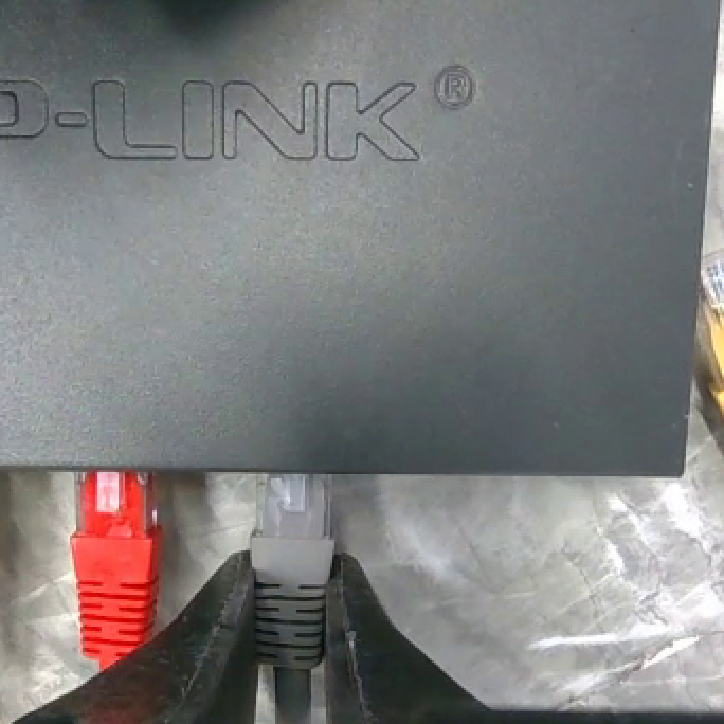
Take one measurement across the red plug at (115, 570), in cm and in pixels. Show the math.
Real size: about 1.4 cm
Endpoints: (75, 570), (157, 570)
Size in the image = 157 - 75 = 82 px
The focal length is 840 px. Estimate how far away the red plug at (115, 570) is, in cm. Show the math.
Distance from the camera = focal length * real size / size in the image = 840 * 1.4 / 82 = 14.3 cm
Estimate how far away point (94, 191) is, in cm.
11.6
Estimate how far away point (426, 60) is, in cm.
11.3
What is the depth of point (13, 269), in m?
0.118
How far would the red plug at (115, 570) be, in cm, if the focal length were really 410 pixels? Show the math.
Distance from the camera = focal length * real size / size in the image = 410 * 1.4 / 82 = 7.0 cm
